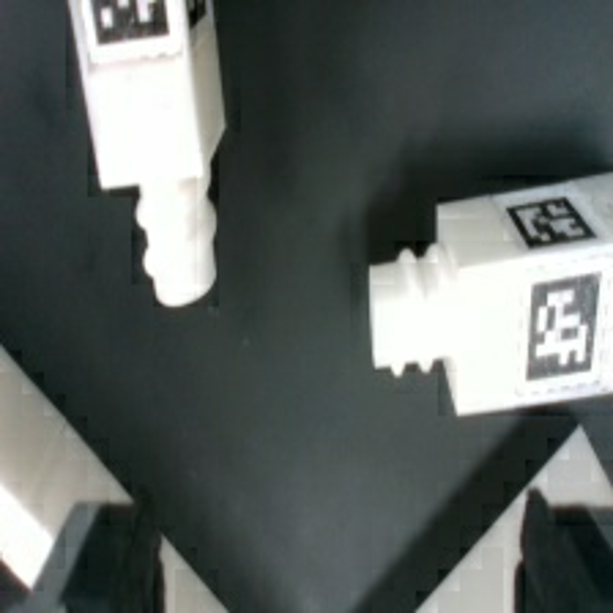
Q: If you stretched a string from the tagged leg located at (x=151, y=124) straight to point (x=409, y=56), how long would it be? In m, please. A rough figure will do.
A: 0.08 meters.
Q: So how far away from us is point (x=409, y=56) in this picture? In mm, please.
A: 143 millimeters.
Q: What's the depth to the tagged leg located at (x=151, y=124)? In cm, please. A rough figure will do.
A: 12 centimeters.
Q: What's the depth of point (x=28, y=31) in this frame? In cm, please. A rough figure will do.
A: 14 centimeters.
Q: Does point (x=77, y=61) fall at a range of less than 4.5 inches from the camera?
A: No.
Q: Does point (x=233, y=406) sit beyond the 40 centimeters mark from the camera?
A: No.
